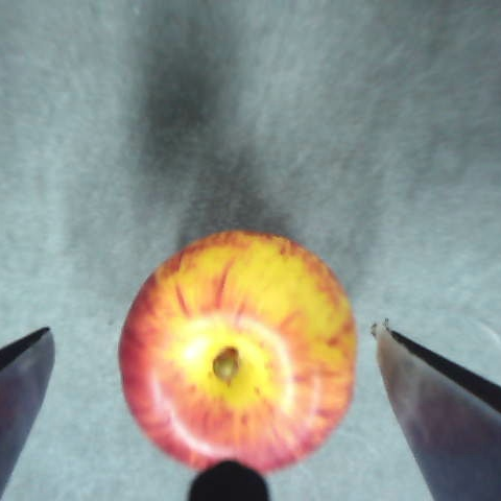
Q1. How far do the arm's fingertips sit from the apple? Answer in meters. Round it. Tell me briefly.
A1. The straight-line distance between the gripper tips and the apple is 0.01 m.

